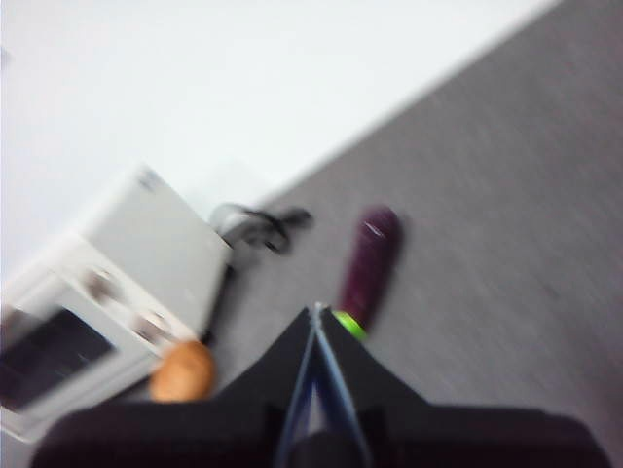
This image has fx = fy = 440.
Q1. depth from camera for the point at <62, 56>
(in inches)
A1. ~28.7 inches

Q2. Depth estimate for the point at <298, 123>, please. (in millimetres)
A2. ~789 millimetres

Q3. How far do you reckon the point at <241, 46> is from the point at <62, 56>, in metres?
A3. ~0.299 metres

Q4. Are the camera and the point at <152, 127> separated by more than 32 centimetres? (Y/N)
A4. Y

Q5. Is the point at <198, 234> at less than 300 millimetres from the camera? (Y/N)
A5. N

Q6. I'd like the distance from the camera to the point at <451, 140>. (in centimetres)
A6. ~57.4 centimetres

